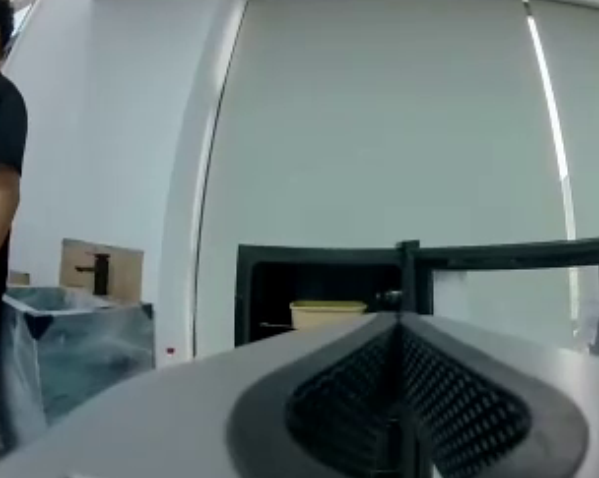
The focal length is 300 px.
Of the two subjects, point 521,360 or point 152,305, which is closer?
point 521,360

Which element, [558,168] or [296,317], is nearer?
[296,317]

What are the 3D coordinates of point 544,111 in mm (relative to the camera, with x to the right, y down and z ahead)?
(1196, -603, 1043)

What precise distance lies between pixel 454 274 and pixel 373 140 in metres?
0.92

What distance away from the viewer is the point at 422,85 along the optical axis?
1.21 meters

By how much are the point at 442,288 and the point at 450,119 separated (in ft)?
3.33

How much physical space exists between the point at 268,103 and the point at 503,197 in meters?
1.22

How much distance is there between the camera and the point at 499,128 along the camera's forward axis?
1107mm

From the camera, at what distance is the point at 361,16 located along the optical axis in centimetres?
132.4

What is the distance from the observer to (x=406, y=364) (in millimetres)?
103

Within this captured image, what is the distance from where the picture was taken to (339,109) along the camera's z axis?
1.31 metres

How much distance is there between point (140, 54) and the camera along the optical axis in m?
1.42

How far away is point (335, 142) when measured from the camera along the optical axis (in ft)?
4.29

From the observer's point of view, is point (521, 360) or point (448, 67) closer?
point (521, 360)

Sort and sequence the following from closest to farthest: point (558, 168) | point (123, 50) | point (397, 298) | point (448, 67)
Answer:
point (397, 298) → point (558, 168) → point (448, 67) → point (123, 50)

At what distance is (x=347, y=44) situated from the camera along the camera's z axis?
132.8 cm

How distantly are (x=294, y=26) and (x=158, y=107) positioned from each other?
2.776 feet

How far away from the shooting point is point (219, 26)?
1390mm

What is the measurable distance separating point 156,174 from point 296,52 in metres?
0.92

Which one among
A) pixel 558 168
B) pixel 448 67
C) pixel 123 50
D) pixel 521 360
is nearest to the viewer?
pixel 521 360

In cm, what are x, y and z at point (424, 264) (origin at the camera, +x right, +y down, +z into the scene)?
(22.6, 5.4, 52.3)

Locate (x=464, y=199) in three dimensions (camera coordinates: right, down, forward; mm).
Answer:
(705, -152, 1148)

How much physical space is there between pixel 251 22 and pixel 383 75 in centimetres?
89.0
